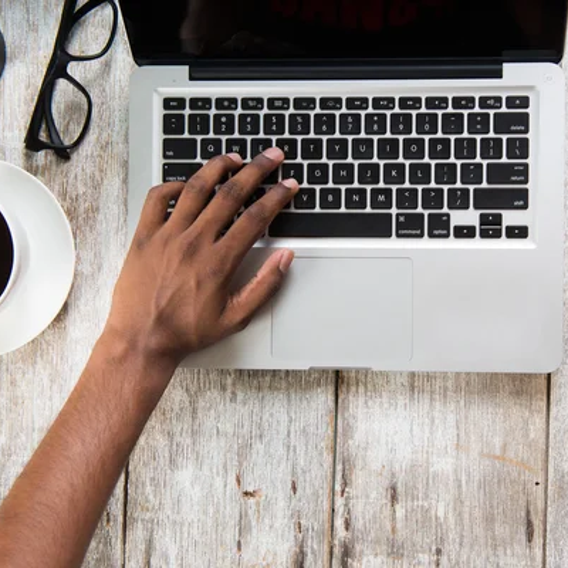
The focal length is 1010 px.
measured depth of the laptop trackpad:
75.3 centimeters.
the laptop keyboard z distance from camera:
74.9 centimeters.
the laptop hinge depth estimate:
75.3 centimeters.
